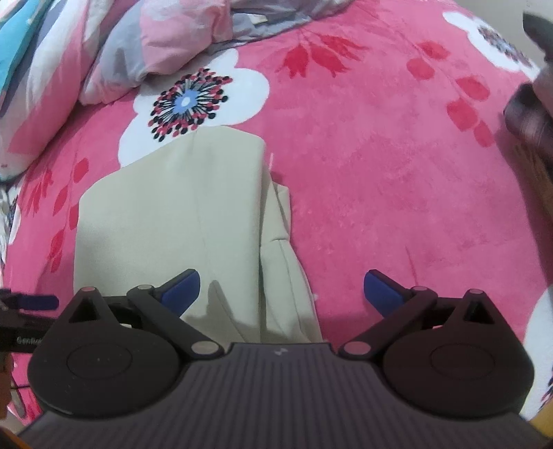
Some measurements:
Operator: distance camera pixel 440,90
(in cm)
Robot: 23.6
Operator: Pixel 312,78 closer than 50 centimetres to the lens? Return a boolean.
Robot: true
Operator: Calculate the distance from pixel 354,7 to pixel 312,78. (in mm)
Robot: 259
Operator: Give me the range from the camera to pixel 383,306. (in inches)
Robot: 4.2
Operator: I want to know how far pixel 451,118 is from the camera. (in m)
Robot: 0.220
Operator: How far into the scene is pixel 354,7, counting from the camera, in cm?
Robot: 34.4
